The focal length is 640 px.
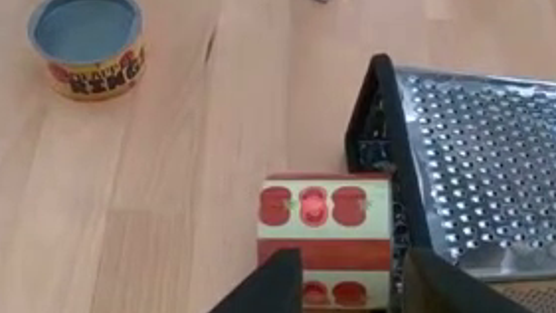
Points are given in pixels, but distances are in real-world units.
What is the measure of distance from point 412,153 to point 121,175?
165mm

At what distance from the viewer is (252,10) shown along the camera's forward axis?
43.8 centimetres

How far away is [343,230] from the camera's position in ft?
0.891

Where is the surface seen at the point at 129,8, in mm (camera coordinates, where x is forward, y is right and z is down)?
(387, -88, -87)

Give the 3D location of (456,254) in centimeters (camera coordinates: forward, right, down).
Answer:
(26.1, 7.3, 4.0)

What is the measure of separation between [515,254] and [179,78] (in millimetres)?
228

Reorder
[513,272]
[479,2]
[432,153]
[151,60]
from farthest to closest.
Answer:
1. [479,2]
2. [151,60]
3. [432,153]
4. [513,272]

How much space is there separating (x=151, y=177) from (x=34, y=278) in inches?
3.17

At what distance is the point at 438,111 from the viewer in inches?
11.92

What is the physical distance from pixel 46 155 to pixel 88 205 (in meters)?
0.042

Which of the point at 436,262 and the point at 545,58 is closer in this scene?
the point at 436,262

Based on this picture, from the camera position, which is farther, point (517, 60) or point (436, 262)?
point (517, 60)

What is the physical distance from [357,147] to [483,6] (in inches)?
6.67

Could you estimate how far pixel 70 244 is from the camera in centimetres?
33.3

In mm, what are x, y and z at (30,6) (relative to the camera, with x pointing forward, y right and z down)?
(430, -163, -98)

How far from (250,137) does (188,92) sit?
0.166 feet

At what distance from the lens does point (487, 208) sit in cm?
27.6

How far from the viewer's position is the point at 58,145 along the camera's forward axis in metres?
0.368

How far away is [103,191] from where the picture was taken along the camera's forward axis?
35.3 centimetres

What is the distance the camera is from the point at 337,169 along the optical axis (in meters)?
0.369

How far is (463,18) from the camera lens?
0.446 m

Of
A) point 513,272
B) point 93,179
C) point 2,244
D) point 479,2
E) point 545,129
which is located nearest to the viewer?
point 513,272

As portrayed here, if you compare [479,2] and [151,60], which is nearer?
[151,60]
